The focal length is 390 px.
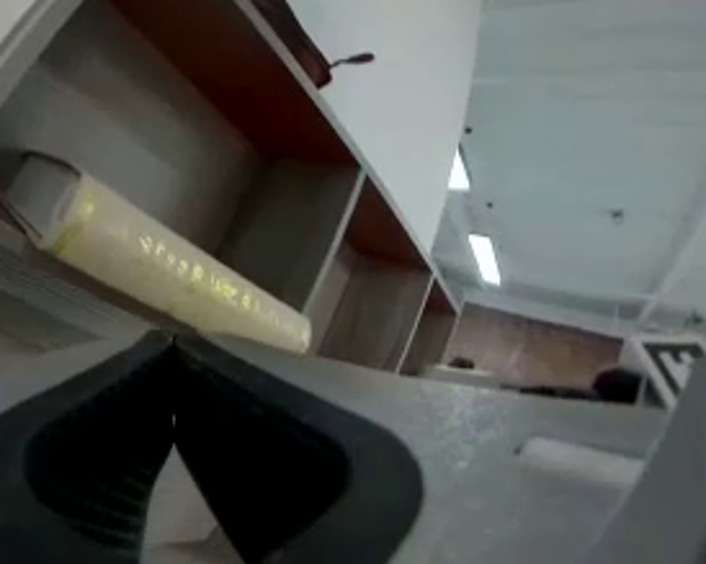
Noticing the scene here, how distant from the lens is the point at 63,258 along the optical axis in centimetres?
14.3

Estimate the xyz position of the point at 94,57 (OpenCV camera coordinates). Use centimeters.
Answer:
(-20.3, -17.9, 23.2)

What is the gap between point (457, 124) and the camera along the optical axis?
1.030 metres

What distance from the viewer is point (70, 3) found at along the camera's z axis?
0.382ft

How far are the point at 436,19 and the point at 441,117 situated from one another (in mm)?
229

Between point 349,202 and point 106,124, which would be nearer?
point 106,124

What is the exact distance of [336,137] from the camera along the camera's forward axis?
0.351 meters

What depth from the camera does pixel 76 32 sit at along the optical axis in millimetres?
209

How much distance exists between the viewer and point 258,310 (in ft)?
0.838

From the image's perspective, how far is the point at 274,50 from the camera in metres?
0.250

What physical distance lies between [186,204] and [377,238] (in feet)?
0.980

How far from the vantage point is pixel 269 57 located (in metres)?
0.260

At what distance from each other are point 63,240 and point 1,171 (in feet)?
0.524

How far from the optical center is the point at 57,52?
20.3cm

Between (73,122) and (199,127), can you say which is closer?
(73,122)

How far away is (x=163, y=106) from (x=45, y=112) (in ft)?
0.389

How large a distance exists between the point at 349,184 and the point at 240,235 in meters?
0.129

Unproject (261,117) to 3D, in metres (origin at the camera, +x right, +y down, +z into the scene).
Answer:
(-0.081, -0.157, 0.352)

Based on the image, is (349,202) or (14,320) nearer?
(14,320)

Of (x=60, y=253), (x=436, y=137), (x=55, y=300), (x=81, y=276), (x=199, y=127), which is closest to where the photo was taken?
(x=60, y=253)

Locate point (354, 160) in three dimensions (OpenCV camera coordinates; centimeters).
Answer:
(0.6, -11.6, 38.5)

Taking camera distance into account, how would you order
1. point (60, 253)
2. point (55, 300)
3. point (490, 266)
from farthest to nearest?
point (490, 266), point (55, 300), point (60, 253)

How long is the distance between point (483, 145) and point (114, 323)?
115.30 inches
